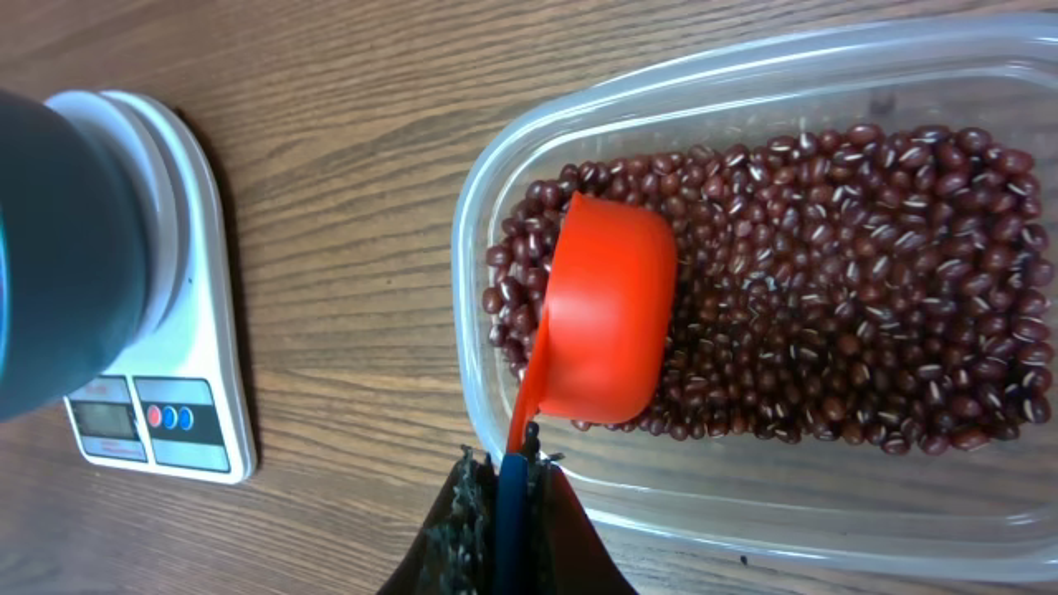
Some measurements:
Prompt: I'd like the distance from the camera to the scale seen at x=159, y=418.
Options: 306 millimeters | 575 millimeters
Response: 306 millimeters

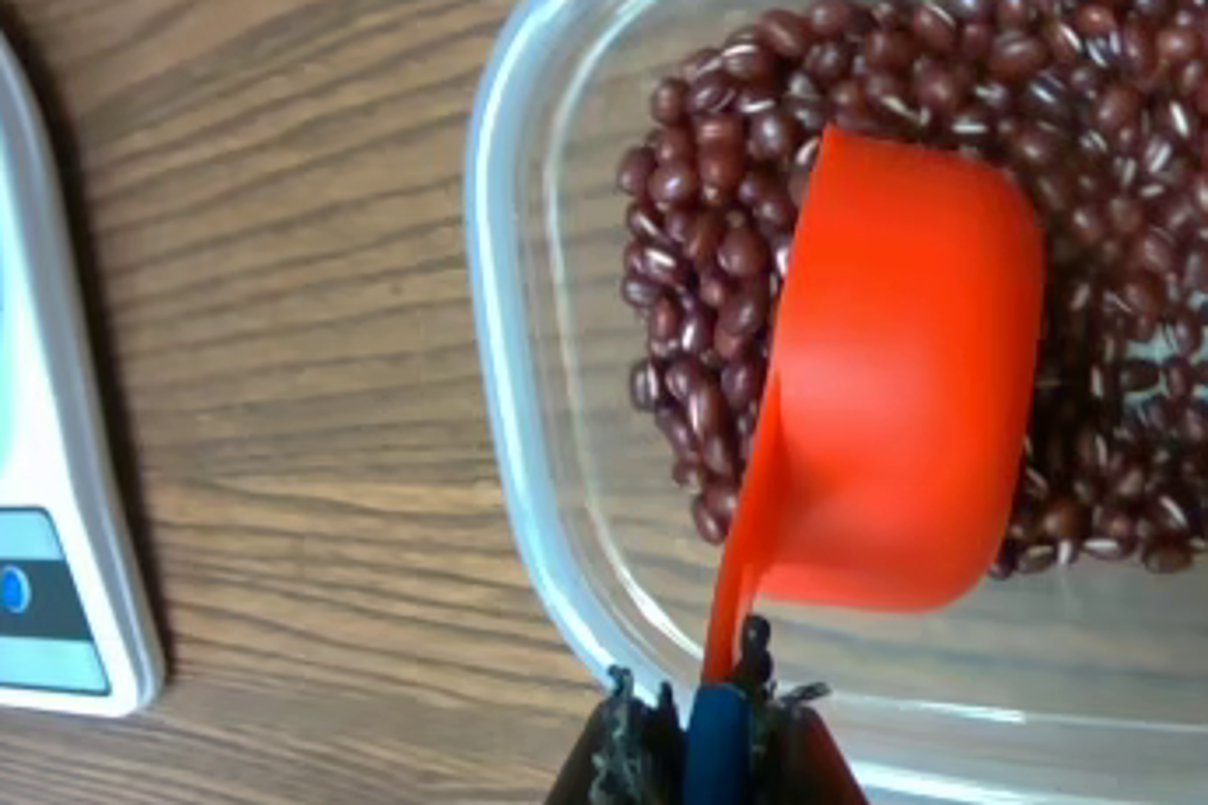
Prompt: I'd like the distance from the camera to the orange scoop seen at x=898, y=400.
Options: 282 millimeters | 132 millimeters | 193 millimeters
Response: 132 millimeters

